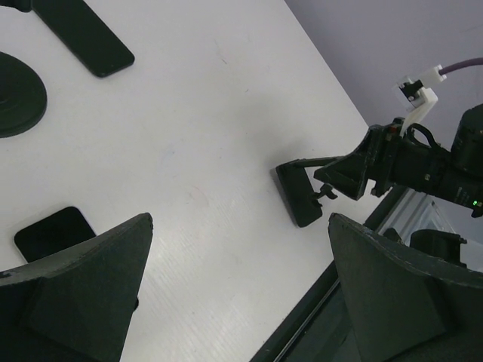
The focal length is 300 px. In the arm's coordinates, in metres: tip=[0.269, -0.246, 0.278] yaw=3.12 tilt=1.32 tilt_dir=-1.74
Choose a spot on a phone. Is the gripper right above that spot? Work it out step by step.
Phone: pixel (71, 19)
Spot straight below the gripper: (134, 271)
Error right in the image: about -0.139 m
Error up in the image: about 0.340 m
Image right, in the arm's axes = (cos(yaw), sin(yaw)) = (cos(3.12), sin(3.12)) = (-1.000, 0.022)
Image up, in the arm's axes = (-sin(yaw), cos(yaw)) = (-0.022, -1.000)
Move = error right * image right + error up * image up = -0.139 * (-1.000, 0.022) + 0.340 * (-0.022, -1.000) = (0.132, -0.343) m
New position = tip + move = (0.269, -0.246) + (0.132, -0.343) = (0.401, -0.589) m
Distance to move = sqrt(0.132^2 + (-0.343)^2) = 0.368 m
Lined up (within 0.02 m)? 0.368 >= 0.02, so no
